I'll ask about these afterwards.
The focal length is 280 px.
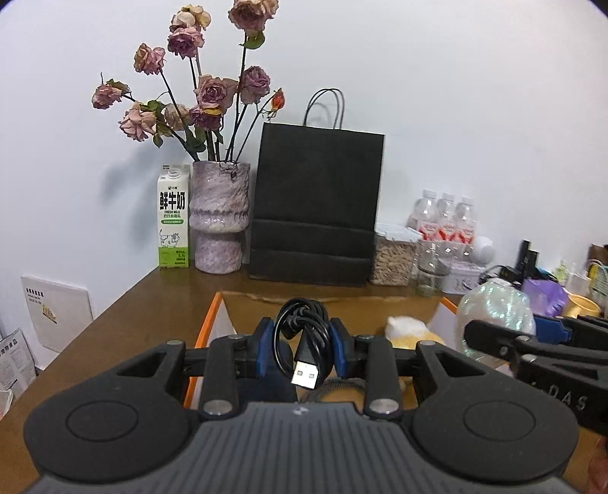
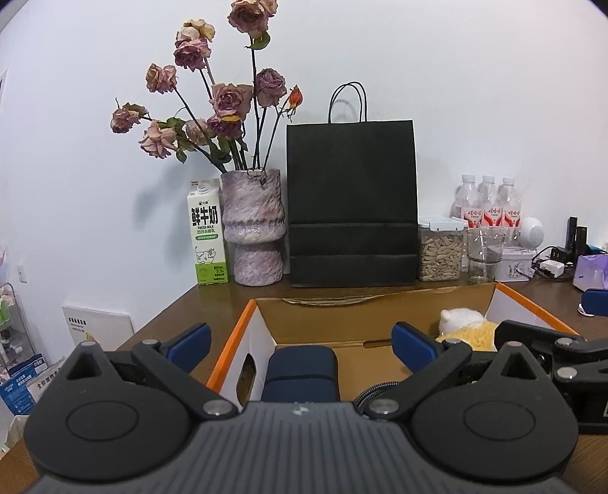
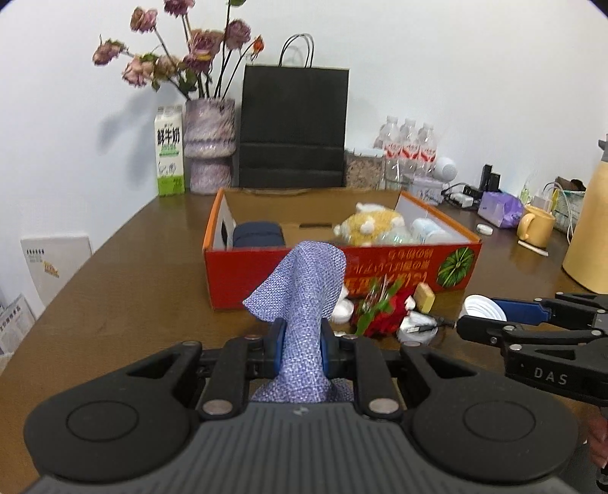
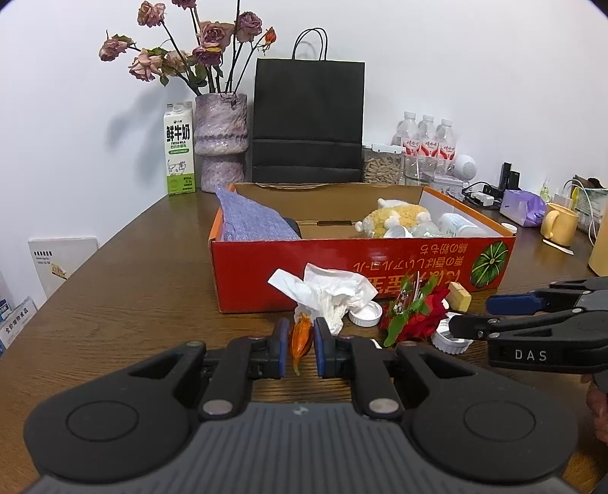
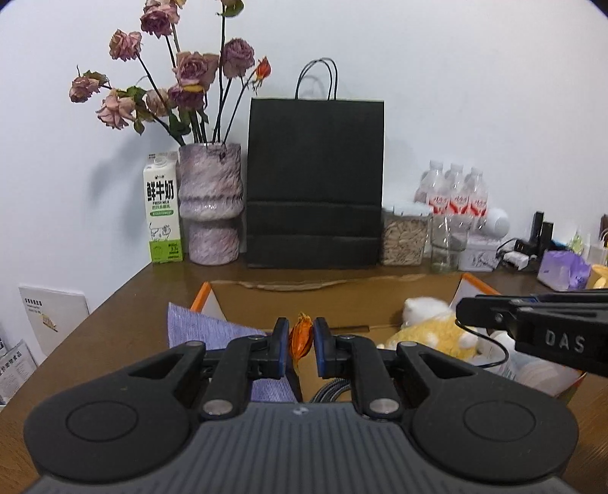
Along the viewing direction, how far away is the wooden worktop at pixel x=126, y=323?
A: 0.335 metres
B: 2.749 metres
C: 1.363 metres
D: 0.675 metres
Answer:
A: 0.335 metres
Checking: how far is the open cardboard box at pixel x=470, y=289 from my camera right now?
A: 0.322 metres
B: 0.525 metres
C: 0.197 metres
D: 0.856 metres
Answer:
A: 0.322 metres
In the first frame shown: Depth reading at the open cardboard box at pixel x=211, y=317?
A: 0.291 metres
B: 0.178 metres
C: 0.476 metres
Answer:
A: 0.291 metres
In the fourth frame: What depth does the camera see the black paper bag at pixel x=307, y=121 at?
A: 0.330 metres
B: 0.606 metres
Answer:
B: 0.606 metres
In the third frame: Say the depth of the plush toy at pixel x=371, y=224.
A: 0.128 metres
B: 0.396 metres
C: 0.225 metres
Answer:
B: 0.396 metres
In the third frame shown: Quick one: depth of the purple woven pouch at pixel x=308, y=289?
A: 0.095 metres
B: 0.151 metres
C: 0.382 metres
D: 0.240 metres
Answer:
B: 0.151 metres
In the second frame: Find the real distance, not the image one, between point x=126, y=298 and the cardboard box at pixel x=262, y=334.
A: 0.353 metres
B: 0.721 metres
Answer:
B: 0.721 metres
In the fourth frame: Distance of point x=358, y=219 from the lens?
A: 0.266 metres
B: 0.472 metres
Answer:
B: 0.472 metres
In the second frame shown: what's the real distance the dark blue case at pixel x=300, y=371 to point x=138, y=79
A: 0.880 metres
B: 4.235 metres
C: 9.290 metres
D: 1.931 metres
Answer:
A: 0.880 metres
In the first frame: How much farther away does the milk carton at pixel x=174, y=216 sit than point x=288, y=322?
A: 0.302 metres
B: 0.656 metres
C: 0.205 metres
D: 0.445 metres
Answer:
D: 0.445 metres
